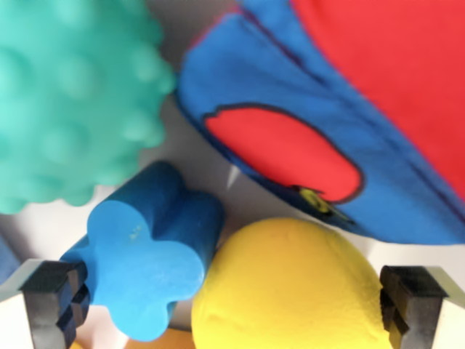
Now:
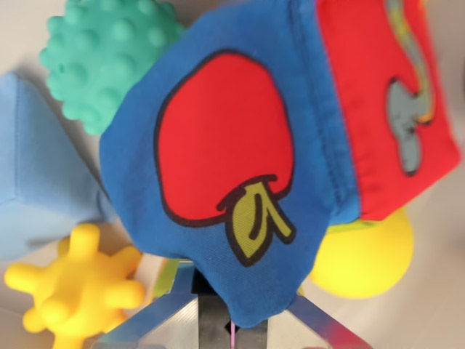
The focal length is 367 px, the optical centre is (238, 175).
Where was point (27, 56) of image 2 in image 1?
out of view
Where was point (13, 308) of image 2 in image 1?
out of view
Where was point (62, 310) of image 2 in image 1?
out of view
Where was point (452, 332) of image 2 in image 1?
out of view
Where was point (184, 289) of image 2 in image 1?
on the gripper
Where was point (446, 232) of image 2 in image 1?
out of view
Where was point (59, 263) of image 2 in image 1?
out of view
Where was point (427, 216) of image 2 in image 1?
out of view
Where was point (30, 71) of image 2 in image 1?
out of view
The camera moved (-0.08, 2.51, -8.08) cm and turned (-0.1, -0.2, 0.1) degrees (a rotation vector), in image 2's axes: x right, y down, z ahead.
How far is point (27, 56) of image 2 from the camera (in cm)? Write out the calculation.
In image 1: out of view, so can't triangulate
Depth by eye ≈ 20.5 cm
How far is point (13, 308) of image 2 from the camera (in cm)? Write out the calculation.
In image 1: out of view, so can't triangulate
Depth by eye ≈ 23.4 cm
